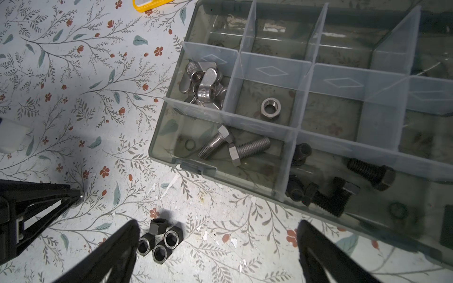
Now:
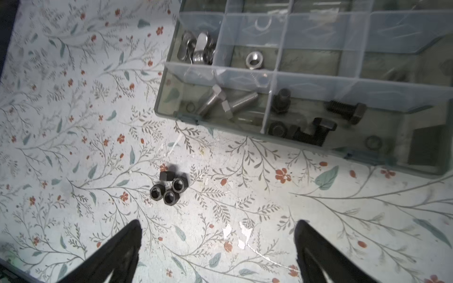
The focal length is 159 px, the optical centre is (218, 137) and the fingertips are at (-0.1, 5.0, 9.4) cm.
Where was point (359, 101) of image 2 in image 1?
[385, 164]
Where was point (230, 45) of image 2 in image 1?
[239, 79]
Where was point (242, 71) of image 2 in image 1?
[257, 121]
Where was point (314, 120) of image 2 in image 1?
[334, 180]
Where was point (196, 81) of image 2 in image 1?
[198, 116]
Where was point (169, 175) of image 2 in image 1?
[161, 227]
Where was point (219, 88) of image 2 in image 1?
[226, 131]
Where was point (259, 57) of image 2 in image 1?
[276, 105]
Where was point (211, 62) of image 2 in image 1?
[218, 101]
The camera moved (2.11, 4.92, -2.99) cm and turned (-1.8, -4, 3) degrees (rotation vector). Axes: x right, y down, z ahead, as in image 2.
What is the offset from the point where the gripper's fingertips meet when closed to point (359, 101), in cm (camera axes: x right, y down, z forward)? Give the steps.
In image 1: (385, 164)
Lens distortion: small
Without the rotation = (385, 164) rotated by (1.8, 4, -3) degrees = (411, 151)
Disparity in x = 411 − 359 = 52 px
Pixels from centre = 411 − 218 = 193 px
Depth = (focal length × move right − pixels from centre × move ahead) / disparity = (159 × 2.11 − 193 × (-2.99)) / 52 = (335.49 − (-577.07)) / 52 = 912.56 / 52 = 17.5 cm
Right of the camera ≈ 15.6 cm
Down from the camera ≈ -3.7 cm
From the fingertips = (right, down, depth) − fingertips = (15.6, -3.7, 17.5) − (-0.1, 5.0, 9.4) = (15.7, -8.7, 8.1) cm
Would the fingertips close on that exact spot? no
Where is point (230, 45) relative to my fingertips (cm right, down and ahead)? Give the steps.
In image 1: (239, 79)
Lens distortion: small
Without the rotation = (239, 79) rotated by (1.8, 4, -3) degrees = (247, 71)
Disparity in y = 71 − 45 = 26 px
Pixels from centre = 71 − 137 = -66 px
Depth = (focal length × move down − pixels from centre × move ahead) / disparity = (159 × 4.92 − (-66) × (-2.99)) / 26 = (782.28 − 197.34) / 26 = 584.94 / 26 = 22.5 cm
Right of the camera ≈ 1.7 cm
Down from the camera ≈ -12.2 cm
From the fingertips = (right, down, depth) − fingertips = (1.7, -12.2, 22.5) − (-0.1, 5.0, 9.4) = (1.8, -17.2, 13.1) cm
Would the fingertips close on that exact spot? no
